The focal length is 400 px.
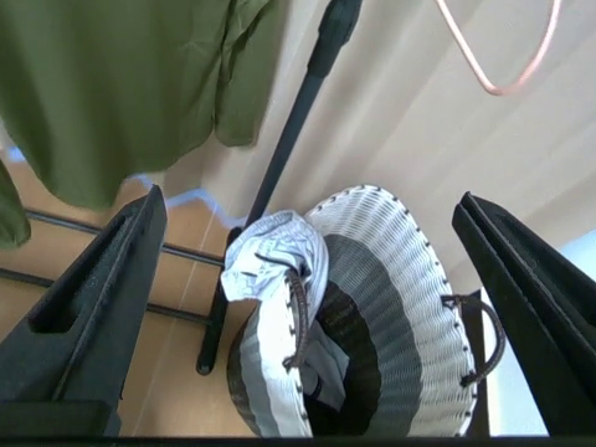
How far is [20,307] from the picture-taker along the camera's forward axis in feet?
2.855

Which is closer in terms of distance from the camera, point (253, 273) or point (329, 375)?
point (253, 273)

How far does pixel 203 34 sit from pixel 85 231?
1.962 feet

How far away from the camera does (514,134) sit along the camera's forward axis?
0.780m

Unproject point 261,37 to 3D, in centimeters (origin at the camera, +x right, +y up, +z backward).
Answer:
(-5.9, 29.8, -65.2)

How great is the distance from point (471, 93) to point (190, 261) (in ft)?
2.421

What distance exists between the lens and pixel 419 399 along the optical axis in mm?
749

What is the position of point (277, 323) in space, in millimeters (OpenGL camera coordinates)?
(-30, -149, -605)

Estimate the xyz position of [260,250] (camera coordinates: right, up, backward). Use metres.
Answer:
(-0.055, -0.040, -0.597)

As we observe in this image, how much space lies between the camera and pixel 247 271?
626mm

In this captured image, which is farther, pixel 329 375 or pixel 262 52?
pixel 329 375

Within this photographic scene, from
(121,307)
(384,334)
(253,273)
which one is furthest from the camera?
(384,334)

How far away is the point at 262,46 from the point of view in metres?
0.665

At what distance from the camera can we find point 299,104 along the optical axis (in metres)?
0.733

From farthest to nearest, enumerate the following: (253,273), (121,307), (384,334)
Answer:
(384,334), (253,273), (121,307)

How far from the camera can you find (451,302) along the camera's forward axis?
69.7 centimetres

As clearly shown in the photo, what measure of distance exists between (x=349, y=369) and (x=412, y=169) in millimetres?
510

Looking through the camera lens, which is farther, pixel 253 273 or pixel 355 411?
pixel 355 411

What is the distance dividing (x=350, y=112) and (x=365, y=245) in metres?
0.286

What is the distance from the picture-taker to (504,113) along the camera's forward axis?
0.743 meters

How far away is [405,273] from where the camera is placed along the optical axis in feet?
2.705

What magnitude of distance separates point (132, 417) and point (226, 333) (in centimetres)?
27.2

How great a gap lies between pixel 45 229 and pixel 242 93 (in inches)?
23.64
